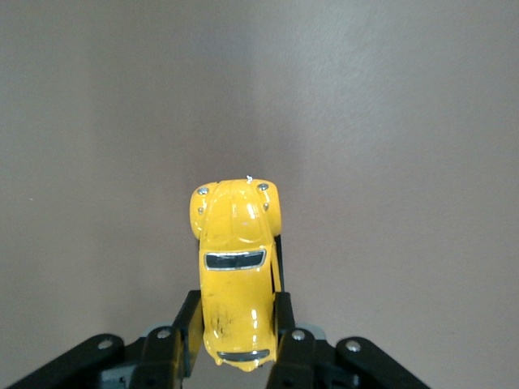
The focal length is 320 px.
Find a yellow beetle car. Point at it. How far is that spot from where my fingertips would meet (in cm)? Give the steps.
Where the fingertips would meet: at (240, 309), depth ≈ 16.4 cm
Yellow beetle car: at (235, 214), depth ≈ 14.8 cm
Ahead = object depth − fingertip depth = 14.8 − 16.4 = -1.6 cm
Right of the fingertips ≈ -0.1 cm
Down from the fingertips ≈ -5.1 cm
Total distance = √(ahead² + right² + down²) = √((-1.6)² + (-0.1)² + (-5.1)²) = 5.3 cm
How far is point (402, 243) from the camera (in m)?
0.21
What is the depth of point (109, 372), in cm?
10.2
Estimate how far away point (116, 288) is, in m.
0.23
